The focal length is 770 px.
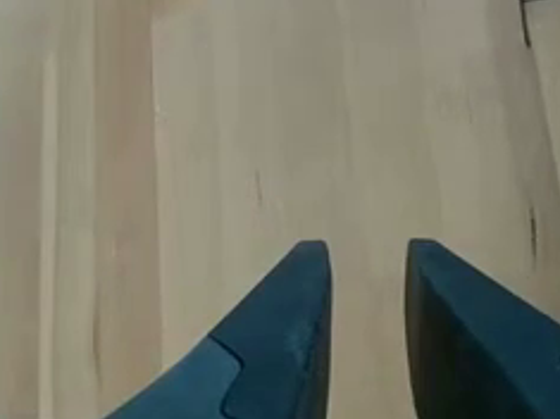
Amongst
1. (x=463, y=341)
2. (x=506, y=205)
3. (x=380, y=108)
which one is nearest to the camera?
(x=463, y=341)

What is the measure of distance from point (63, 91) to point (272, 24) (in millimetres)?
171

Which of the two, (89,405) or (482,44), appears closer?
(482,44)

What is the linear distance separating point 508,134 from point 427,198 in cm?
6.2

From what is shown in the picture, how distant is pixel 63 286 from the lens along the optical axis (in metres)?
0.544

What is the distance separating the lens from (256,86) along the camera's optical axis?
0.524m

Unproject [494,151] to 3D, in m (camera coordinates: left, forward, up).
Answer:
(-0.129, 0.460, 0.035)

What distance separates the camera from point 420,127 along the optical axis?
478 millimetres

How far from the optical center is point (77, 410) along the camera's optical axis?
521mm

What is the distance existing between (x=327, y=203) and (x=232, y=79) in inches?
4.51

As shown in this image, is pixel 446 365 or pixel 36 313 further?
pixel 36 313

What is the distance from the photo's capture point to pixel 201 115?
21.01 inches

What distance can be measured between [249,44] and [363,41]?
0.082m

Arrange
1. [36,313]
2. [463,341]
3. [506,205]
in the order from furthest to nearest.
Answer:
[36,313] → [506,205] → [463,341]

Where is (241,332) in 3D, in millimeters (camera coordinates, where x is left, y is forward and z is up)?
(4, 77, -12)

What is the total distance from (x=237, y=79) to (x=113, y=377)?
21.5cm

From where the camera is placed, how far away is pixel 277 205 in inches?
19.72

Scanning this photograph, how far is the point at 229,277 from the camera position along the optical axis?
0.502m

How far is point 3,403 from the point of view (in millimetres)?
541

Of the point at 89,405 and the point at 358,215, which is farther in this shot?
the point at 89,405

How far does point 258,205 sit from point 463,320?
16.80 inches

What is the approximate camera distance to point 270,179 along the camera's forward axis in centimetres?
50.7

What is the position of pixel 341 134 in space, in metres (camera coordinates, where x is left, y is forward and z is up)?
(-0.040, 0.496, 0.049)
